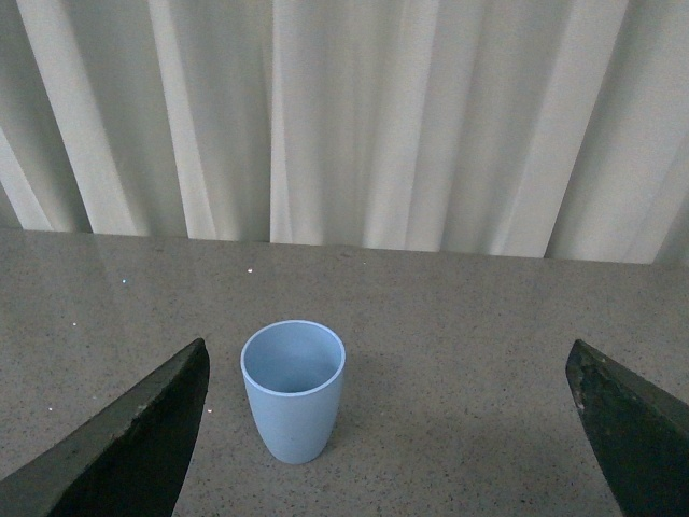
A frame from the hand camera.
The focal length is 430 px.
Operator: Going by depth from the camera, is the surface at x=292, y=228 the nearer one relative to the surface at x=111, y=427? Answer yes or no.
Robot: No.
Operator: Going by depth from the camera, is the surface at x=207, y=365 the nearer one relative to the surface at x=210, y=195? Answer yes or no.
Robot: Yes.
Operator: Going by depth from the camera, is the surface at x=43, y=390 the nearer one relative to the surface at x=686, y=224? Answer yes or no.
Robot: Yes.
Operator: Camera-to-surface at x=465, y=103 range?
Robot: 55.4cm.
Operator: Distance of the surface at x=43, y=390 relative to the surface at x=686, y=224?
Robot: 86.0cm.
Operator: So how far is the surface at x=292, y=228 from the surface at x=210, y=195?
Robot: 13.0cm.
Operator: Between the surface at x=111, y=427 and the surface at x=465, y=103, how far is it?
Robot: 57.3cm.
